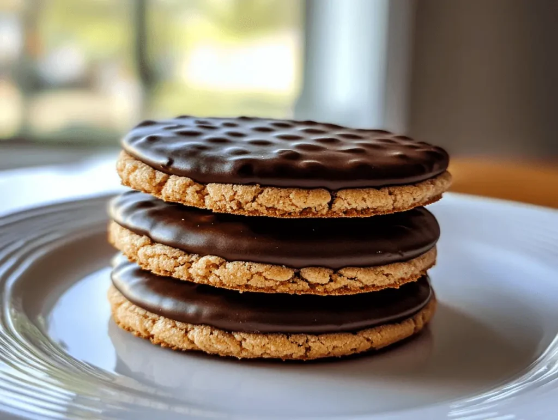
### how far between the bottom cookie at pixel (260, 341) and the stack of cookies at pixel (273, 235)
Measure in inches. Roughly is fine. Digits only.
1

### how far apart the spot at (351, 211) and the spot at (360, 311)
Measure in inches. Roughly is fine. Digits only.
1

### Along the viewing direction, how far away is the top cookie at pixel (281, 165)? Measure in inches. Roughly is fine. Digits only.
8

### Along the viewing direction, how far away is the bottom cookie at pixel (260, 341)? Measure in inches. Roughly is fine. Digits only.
8

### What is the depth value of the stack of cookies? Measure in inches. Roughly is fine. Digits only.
8

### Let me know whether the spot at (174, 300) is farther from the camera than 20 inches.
No

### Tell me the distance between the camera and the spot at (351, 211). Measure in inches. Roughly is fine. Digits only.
8

